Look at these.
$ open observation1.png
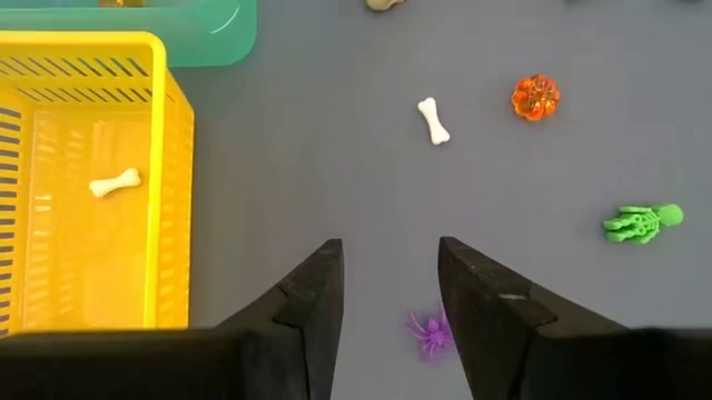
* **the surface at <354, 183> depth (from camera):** 20 centimetres
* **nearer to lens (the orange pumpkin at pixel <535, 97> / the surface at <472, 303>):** the surface at <472, 303>
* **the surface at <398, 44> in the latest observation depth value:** 20 centimetres
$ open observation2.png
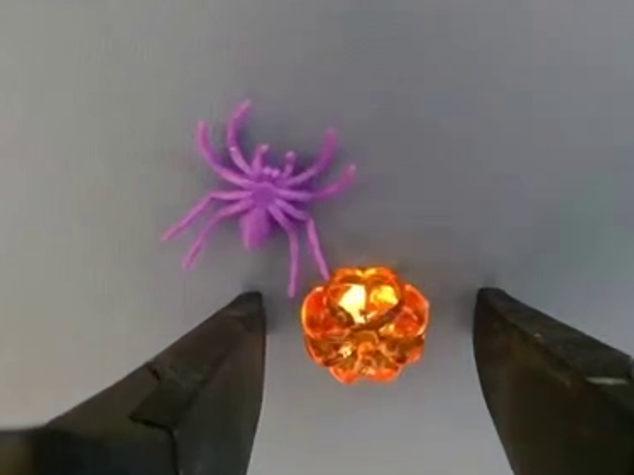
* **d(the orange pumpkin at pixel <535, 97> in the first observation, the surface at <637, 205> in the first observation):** 8 centimetres
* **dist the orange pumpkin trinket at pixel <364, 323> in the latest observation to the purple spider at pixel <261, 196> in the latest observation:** 3 centimetres
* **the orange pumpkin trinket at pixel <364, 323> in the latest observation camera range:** 10 centimetres
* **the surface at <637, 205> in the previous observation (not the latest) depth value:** 19 centimetres
